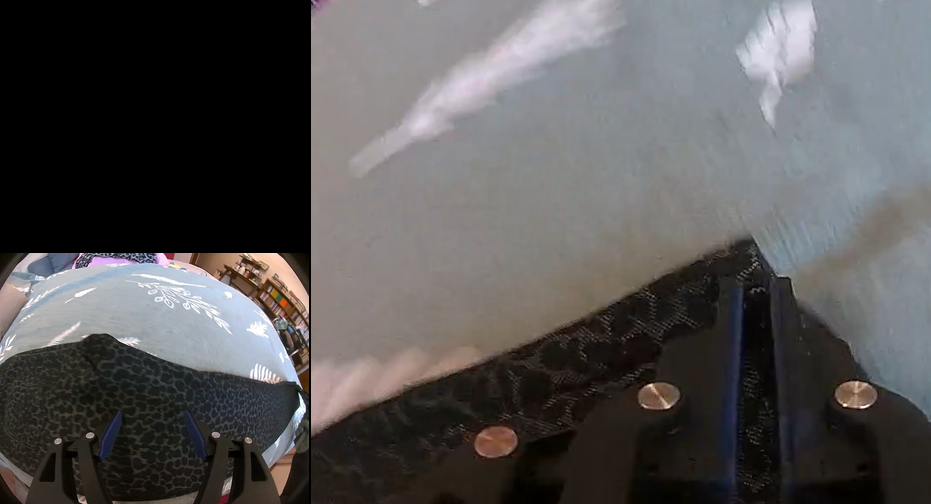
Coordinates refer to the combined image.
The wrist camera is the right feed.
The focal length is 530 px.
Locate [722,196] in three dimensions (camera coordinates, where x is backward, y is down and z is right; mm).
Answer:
(-214, -23, 42)

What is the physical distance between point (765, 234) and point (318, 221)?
0.285m

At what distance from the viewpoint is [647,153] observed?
0.243m

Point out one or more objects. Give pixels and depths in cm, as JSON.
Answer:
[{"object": "bedspread", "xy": [929, 134], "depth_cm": 19.2}, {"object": "pants", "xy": [622, 355], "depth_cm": 16.5}]

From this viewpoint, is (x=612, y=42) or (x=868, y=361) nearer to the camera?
(x=868, y=361)

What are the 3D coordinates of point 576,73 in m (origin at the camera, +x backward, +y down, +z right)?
(-0.303, -0.105, -0.029)

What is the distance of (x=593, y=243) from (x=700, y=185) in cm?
5.2

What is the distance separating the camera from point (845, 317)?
15.0cm

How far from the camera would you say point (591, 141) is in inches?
10.31

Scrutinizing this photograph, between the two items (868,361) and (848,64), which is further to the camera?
(848,64)

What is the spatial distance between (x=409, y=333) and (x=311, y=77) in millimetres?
391

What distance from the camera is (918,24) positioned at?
9.37 inches

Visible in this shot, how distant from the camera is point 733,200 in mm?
210

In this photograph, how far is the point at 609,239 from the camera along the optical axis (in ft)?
0.725

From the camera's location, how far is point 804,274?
17.3cm

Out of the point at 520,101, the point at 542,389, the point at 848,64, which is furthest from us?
the point at 520,101

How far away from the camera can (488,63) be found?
35.0 cm

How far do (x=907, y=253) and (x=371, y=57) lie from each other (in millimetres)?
473
